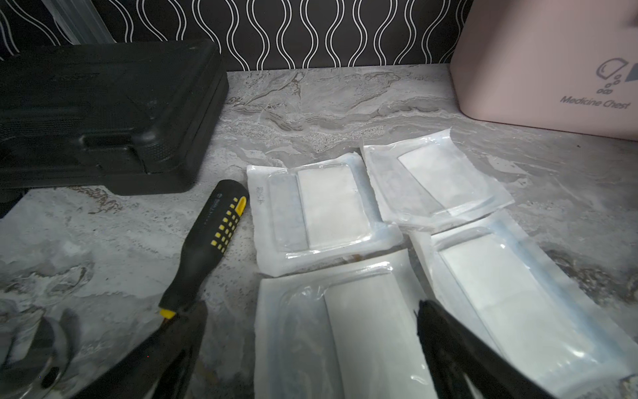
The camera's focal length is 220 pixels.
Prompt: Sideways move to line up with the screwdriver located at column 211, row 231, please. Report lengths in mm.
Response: 72 mm left

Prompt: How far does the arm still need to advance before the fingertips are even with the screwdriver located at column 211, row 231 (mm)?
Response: 64 mm

